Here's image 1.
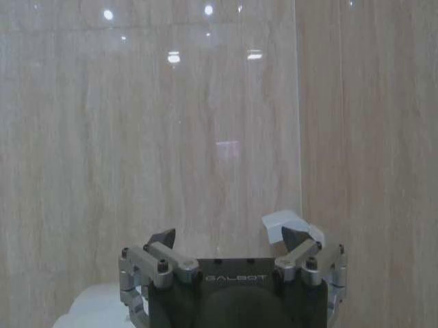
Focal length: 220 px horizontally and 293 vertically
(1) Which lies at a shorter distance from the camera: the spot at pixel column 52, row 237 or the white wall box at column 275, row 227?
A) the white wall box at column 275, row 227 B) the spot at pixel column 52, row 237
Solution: A
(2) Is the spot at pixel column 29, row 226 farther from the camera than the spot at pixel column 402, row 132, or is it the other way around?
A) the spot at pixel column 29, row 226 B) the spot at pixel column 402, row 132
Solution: A
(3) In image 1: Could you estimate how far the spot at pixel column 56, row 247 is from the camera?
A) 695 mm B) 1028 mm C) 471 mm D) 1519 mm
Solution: A
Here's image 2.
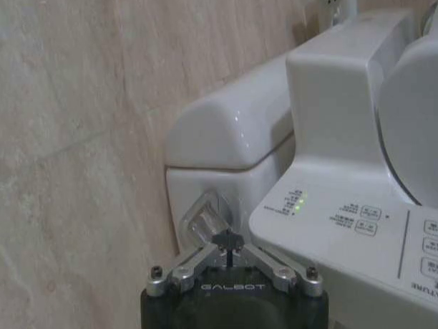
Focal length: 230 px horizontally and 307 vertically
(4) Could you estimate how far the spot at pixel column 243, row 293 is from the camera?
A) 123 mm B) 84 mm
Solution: A
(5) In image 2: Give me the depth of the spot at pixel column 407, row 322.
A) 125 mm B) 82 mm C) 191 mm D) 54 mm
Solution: A
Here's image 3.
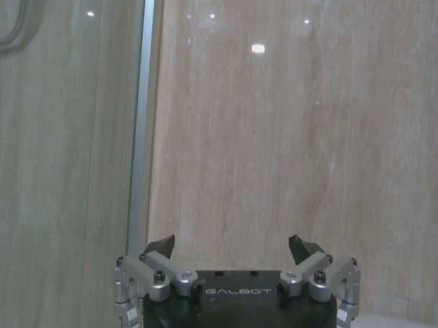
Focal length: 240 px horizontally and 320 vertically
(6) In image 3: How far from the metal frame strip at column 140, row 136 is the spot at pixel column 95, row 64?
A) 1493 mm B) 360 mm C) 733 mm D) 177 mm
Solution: D
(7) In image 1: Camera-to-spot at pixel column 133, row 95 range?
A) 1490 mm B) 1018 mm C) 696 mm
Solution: C
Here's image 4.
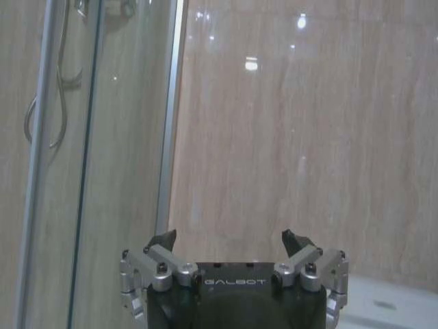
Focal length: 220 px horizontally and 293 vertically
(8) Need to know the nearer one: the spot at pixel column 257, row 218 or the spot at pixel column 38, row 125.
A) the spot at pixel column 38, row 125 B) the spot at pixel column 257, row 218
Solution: A
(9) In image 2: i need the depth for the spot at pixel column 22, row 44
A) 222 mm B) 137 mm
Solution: A
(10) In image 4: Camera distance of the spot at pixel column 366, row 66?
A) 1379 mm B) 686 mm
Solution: B
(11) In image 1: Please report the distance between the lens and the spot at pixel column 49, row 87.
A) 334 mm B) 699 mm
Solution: B
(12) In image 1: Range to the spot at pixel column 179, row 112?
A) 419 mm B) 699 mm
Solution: B
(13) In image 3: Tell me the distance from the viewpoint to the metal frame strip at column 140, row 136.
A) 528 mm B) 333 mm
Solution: A
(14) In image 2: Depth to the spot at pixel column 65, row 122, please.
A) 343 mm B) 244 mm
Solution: B
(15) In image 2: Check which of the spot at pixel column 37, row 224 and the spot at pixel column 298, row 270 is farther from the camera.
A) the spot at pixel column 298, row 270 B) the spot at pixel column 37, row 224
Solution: B
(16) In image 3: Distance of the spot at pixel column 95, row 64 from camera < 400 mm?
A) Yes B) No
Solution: B
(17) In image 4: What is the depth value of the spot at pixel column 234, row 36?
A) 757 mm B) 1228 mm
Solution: A
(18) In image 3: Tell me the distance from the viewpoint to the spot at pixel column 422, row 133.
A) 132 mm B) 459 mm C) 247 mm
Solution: B
